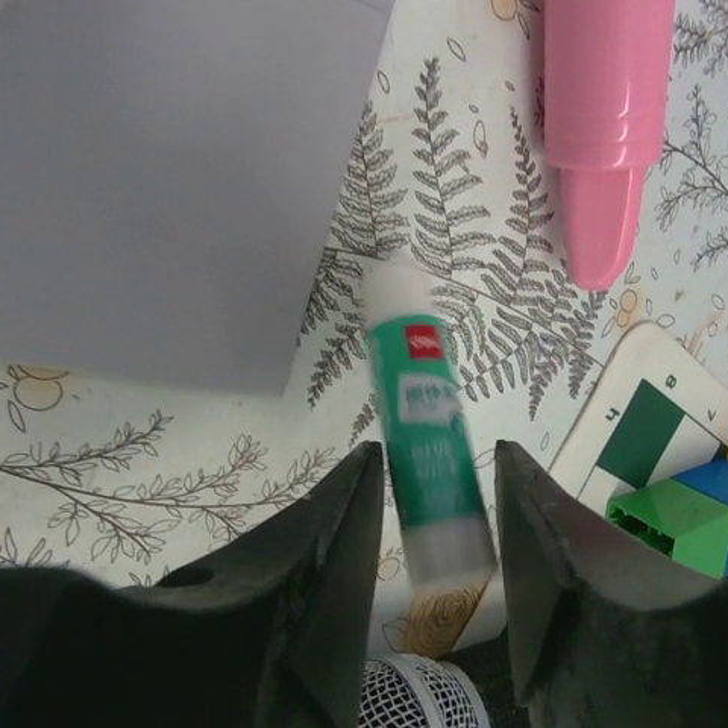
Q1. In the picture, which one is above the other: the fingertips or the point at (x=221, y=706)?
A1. The fingertips

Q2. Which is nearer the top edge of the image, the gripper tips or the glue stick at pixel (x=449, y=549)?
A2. The gripper tips

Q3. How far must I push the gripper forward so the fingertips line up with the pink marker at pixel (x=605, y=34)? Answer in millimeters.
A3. 82

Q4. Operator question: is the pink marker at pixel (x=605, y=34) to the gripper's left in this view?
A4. No

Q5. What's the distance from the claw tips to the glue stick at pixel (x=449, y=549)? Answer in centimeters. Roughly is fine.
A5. 3

